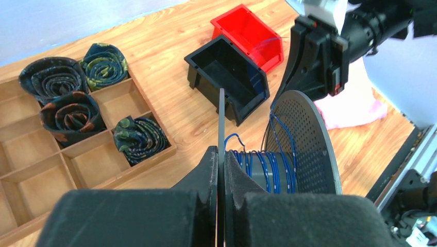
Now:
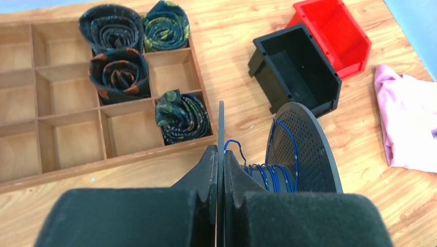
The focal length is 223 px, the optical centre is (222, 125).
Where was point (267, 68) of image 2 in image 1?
[203, 78]
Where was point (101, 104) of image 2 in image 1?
[61, 148]
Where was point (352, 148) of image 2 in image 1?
hidden
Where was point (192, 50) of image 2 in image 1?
[134, 79]
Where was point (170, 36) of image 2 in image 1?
[110, 72]
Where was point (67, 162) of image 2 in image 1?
[40, 212]
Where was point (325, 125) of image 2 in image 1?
[266, 111]
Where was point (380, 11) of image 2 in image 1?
[285, 9]
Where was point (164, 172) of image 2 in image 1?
hidden
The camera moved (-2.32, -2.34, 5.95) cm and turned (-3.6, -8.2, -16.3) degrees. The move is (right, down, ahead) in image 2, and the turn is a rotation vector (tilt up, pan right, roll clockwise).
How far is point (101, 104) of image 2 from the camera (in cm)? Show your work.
Match in image 1: (61, 148)
Lens distortion: small
Without the rotation = (61, 148) rotated by (3.6, 8.2, 16.3) degrees = (107, 95)
Parallax in y = 95 - 104 = -9 px, too small to triangulate
Depth ≈ 35.0 cm
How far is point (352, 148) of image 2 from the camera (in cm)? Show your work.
Match in image 1: hidden, so can't triangulate
Depth ≈ 46.8 cm
